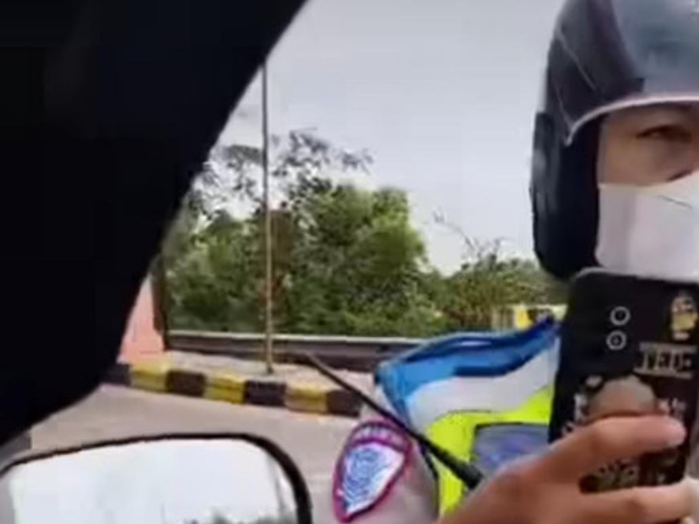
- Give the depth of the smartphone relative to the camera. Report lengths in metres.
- 1.90 meters
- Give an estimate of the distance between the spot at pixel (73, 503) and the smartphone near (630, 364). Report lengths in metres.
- 0.37 meters
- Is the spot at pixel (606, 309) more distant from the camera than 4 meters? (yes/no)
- no
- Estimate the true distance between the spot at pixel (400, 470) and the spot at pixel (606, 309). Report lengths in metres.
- 0.30 meters
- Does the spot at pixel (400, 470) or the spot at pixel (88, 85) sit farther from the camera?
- the spot at pixel (400, 470)
